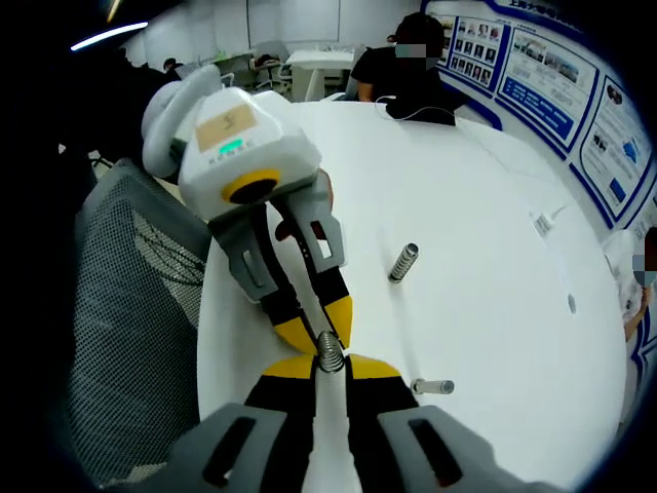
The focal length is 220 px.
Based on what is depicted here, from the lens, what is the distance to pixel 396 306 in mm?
213

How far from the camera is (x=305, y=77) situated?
1.838 meters

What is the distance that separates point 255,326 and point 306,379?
0.457 ft

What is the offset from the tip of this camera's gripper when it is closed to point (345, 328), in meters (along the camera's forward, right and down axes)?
(0.025, 0.006, -0.008)

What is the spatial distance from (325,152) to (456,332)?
345 mm

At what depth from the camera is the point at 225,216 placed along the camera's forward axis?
0.399 ft

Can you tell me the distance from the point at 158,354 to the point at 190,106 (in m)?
0.235

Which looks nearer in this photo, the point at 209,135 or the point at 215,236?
the point at 209,135

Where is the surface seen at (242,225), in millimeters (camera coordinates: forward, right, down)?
(130, -57, -18)

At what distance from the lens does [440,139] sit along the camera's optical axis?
0.433m

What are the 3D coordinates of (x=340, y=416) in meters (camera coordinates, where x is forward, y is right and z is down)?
(0.153, 0.007, 0.145)

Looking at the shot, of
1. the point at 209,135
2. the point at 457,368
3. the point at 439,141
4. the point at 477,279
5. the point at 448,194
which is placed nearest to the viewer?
the point at 209,135

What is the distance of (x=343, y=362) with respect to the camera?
0.387 ft

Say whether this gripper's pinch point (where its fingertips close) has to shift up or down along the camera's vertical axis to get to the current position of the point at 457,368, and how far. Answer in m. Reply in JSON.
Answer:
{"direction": "down", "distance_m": 0.058}

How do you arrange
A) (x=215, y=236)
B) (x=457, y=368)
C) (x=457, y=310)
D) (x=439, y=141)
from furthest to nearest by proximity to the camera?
(x=439, y=141) > (x=457, y=310) > (x=457, y=368) > (x=215, y=236)

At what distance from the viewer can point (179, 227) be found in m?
0.218

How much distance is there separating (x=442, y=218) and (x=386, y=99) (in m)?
0.387

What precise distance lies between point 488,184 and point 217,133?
18.67 inches

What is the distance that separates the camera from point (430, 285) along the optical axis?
227mm

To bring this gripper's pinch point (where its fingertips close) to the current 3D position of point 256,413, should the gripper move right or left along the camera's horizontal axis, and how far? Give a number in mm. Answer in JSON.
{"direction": "left", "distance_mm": 27}

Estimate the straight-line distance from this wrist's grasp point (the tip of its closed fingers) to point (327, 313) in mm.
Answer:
30

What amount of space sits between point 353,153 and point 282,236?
0.860 ft

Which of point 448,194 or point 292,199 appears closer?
point 292,199

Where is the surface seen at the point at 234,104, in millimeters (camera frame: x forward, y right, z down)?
(68, -41, -63)

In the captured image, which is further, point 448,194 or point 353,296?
point 448,194

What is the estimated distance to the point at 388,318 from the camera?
0.206m

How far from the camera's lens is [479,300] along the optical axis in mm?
216
